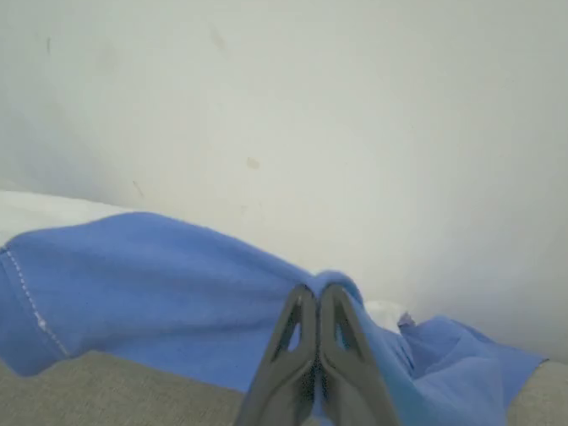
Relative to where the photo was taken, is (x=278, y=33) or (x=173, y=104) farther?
(x=173, y=104)

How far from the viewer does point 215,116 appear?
0.992ft

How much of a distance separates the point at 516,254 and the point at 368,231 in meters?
0.113

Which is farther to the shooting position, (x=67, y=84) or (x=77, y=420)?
(x=67, y=84)

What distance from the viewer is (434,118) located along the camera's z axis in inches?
9.78

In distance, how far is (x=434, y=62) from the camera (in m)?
0.226

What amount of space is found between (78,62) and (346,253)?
9.74 inches

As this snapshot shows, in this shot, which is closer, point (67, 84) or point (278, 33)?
point (278, 33)

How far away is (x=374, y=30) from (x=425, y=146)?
0.257 feet

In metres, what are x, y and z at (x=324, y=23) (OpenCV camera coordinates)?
(0.023, -0.104, 0.233)

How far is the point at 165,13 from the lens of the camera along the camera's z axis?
0.871 ft

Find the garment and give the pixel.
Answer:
(136, 279)

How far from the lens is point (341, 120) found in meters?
0.271

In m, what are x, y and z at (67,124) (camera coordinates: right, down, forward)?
(-0.177, -0.072, 0.360)

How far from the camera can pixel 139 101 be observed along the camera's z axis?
0.318 meters

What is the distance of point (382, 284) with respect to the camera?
14.36 inches

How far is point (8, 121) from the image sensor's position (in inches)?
15.08

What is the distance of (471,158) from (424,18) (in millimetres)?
91
